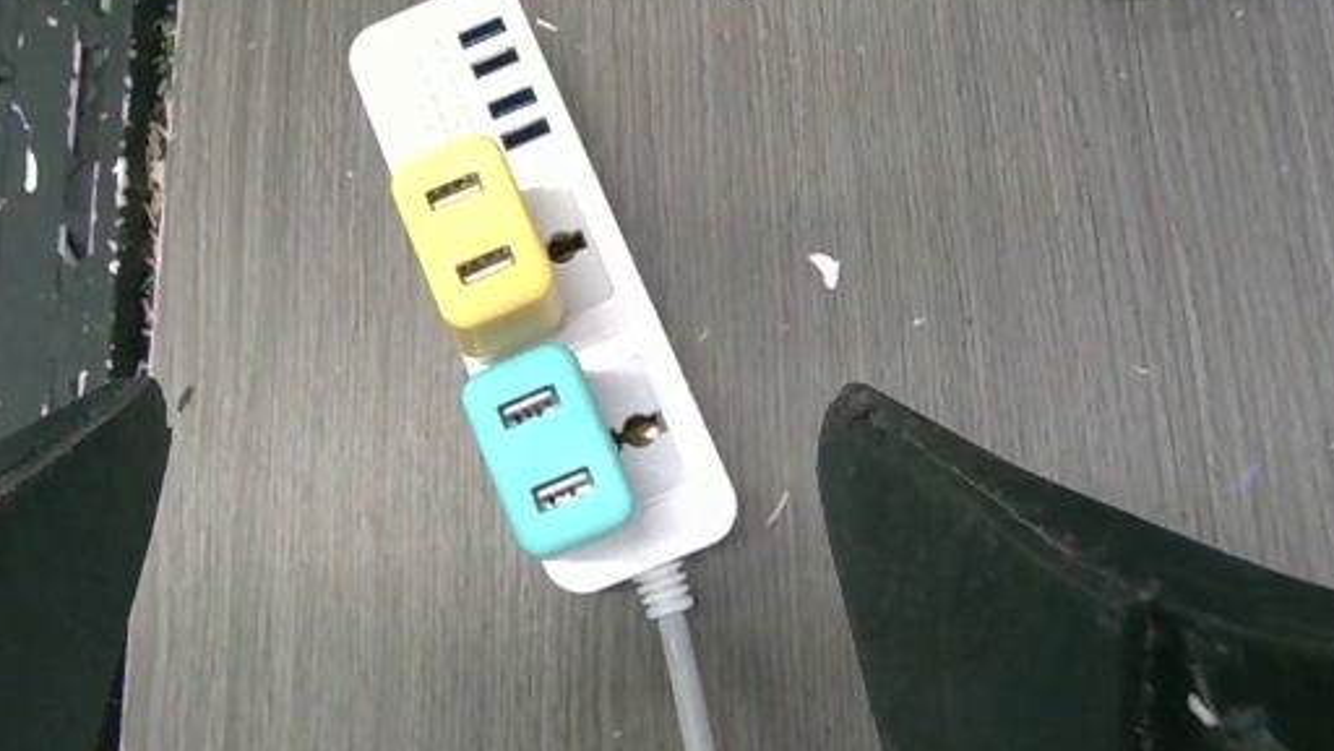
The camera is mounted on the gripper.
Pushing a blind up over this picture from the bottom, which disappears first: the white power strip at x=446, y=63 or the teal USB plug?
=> The teal USB plug.
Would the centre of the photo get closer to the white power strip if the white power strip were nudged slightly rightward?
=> Yes.
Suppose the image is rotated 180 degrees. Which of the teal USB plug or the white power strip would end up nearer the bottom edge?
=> The white power strip.
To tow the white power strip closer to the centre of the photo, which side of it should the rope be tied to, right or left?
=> Right.
